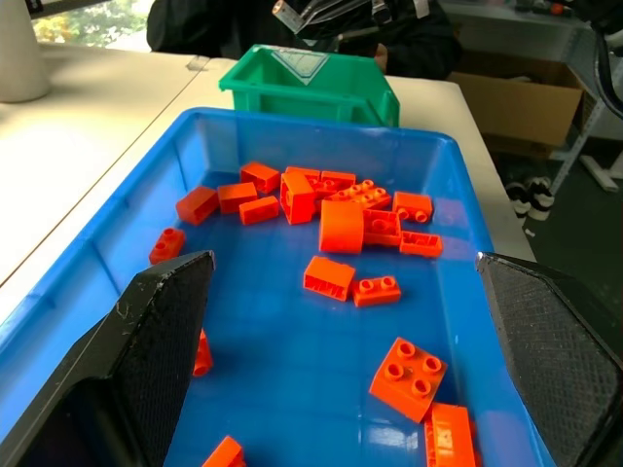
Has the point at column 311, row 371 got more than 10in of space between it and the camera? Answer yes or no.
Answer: No.
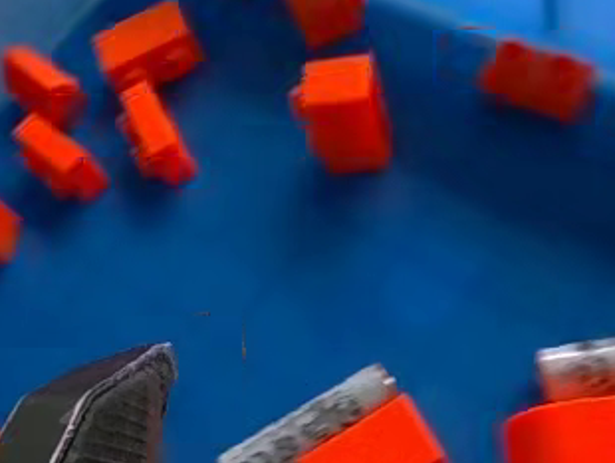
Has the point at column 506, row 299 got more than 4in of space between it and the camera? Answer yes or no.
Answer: Yes.
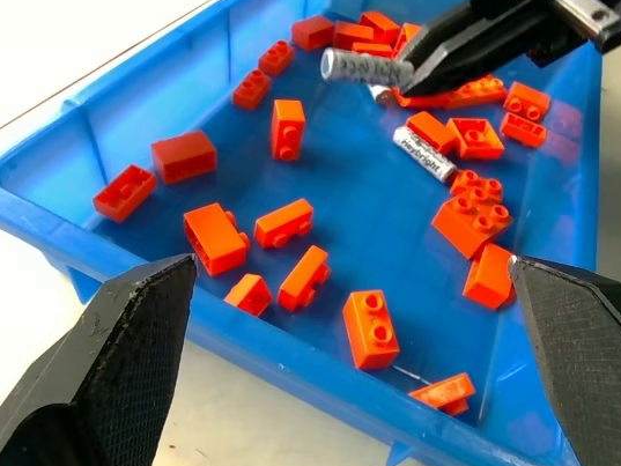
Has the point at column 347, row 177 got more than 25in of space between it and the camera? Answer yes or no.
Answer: No.
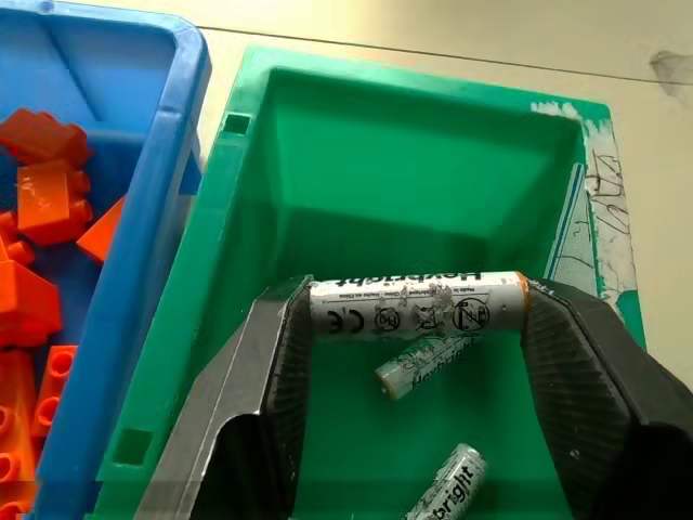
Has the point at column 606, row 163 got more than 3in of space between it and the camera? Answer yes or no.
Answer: Yes.
